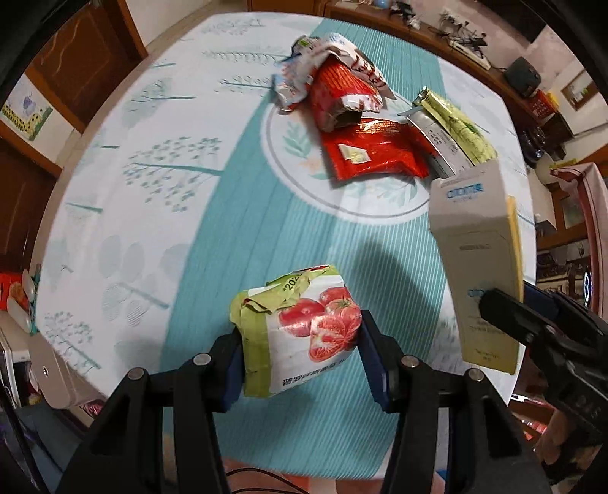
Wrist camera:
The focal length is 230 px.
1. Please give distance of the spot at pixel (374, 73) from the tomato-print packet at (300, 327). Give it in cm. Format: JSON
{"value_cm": 24.5}
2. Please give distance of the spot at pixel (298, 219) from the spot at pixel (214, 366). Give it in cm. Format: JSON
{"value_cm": 14.2}
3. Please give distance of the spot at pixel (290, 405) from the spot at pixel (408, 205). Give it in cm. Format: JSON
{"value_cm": 20.5}
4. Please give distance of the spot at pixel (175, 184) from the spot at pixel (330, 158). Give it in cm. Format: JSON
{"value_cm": 14.9}
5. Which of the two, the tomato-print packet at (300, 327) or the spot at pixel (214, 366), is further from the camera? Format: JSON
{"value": "tomato-print packet at (300, 327)"}
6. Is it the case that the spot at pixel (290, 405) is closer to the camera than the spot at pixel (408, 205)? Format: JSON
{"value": true}
